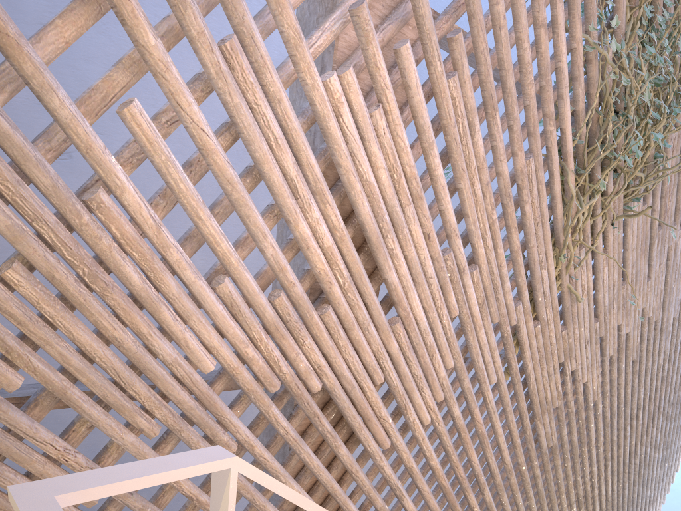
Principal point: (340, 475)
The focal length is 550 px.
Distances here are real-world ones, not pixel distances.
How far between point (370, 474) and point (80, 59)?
1.83 m

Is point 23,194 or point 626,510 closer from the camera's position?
point 23,194

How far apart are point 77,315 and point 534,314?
5.96 ft

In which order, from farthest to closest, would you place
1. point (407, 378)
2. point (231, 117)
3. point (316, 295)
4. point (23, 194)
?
1. point (407, 378)
2. point (316, 295)
3. point (231, 117)
4. point (23, 194)

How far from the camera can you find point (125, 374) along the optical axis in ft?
2.94

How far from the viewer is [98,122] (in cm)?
207

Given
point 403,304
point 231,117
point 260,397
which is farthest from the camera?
point 403,304

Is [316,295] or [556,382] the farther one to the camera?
[556,382]

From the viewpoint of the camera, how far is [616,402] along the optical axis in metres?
2.88

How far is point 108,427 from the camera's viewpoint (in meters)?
0.91

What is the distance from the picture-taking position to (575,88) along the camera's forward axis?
1.53 metres

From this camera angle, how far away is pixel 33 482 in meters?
0.29

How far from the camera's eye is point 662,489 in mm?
4856

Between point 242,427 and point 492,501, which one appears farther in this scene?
point 492,501

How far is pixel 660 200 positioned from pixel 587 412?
3.04 ft

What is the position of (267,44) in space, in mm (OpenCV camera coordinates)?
(-310, -1832, 2329)

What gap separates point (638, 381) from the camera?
301 centimetres

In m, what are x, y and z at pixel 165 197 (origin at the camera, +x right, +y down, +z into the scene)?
(-0.29, -0.46, 0.90)

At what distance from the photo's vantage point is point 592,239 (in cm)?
200

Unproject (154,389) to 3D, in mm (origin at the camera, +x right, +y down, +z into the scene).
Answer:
(-353, -163, 1038)

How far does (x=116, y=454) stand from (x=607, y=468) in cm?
303

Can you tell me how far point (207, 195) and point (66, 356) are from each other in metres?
1.93

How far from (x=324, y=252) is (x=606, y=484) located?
9.61ft
